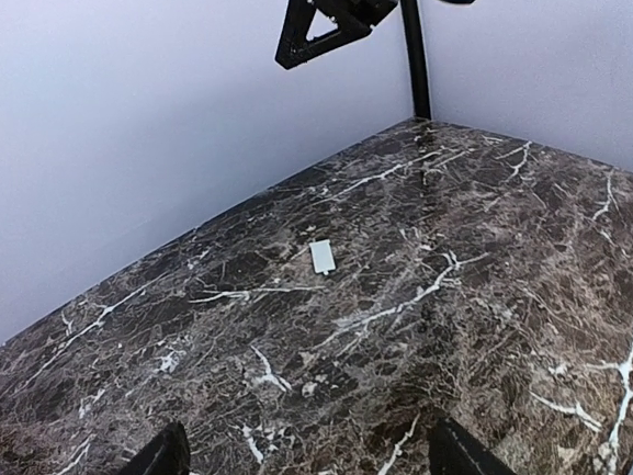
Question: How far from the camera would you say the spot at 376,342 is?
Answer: 34.2 centimetres

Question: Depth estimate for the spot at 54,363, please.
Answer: 38.6 centimetres

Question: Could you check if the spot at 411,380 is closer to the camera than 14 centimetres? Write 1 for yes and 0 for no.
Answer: 0

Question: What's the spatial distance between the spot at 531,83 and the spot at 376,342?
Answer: 63.9 centimetres

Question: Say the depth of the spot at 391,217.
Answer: 51.1 centimetres

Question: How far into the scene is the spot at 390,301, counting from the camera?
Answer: 38.2 centimetres

